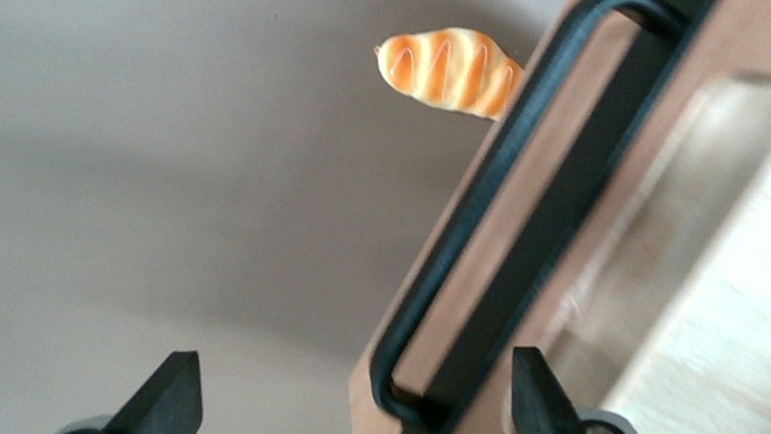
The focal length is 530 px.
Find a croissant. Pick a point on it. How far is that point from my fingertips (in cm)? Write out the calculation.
Where the fingertips would meet: at (352, 332), depth ≈ 16.3 cm
Croissant: at (448, 71), depth ≈ 38.0 cm
Forward = object depth - fingertip depth = 38.0 - 16.3 = 21.7 cm
Right of the fingertips ≈ 5.3 cm
Down from the fingertips ≈ -11.8 cm
Straight-line distance = √(forward² + right² + down²) = √(21.7² + 5.3² + (-11.8)²) = 25.3 cm
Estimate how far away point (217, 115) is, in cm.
40.3
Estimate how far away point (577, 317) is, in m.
0.169
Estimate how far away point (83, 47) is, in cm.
37.7
